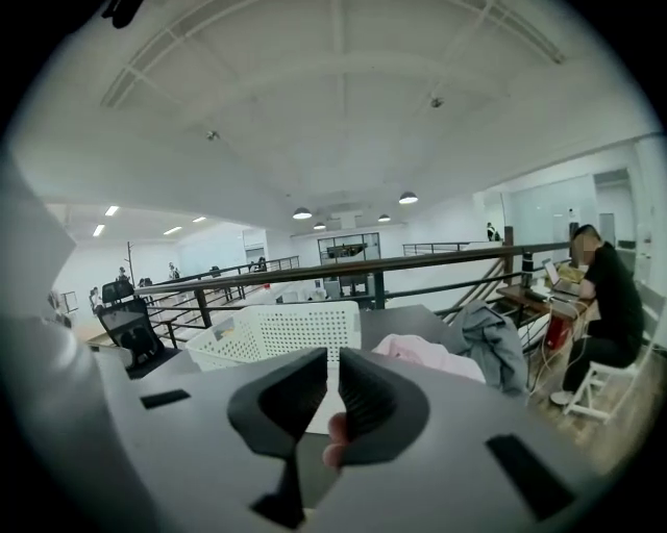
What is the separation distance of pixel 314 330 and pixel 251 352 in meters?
0.21

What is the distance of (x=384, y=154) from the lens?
133.07 inches

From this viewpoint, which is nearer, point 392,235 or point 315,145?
point 315,145

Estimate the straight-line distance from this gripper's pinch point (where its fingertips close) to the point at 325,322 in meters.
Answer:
0.35

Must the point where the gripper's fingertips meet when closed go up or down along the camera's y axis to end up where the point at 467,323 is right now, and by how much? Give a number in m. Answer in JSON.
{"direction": "down", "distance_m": 0.071}

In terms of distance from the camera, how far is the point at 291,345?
461 millimetres

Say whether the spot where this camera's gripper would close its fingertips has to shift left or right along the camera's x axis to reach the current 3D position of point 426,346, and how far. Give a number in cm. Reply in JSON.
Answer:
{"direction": "right", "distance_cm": 16.9}

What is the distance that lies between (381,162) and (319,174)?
5.819 ft

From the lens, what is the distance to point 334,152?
3276mm

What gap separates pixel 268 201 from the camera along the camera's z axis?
178.81 inches

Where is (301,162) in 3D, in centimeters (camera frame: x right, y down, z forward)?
(-83.3, -269.4, 348.8)

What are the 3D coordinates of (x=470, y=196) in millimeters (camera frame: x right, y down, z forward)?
(3479, -1881, 3076)

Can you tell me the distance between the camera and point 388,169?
156.91 inches

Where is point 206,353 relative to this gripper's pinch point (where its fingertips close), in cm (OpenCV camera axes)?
(-22.6, 10.1, 11.3)

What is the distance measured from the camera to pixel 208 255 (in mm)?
5041

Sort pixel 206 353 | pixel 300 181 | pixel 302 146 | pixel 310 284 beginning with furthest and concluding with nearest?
pixel 310 284, pixel 300 181, pixel 302 146, pixel 206 353

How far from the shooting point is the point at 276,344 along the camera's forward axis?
467 mm

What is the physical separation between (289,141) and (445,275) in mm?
3937

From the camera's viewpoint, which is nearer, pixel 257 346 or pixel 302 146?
pixel 257 346

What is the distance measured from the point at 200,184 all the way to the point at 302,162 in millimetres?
2406

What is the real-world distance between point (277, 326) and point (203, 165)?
11.546 feet

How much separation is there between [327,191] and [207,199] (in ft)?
12.01

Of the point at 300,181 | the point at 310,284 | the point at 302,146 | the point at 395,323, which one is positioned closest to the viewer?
the point at 395,323

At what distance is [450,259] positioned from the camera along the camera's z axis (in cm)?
88.1

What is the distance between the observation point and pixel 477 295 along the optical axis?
221.9 centimetres

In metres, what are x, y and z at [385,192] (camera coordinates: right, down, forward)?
(1.826, -2.814, 5.234)
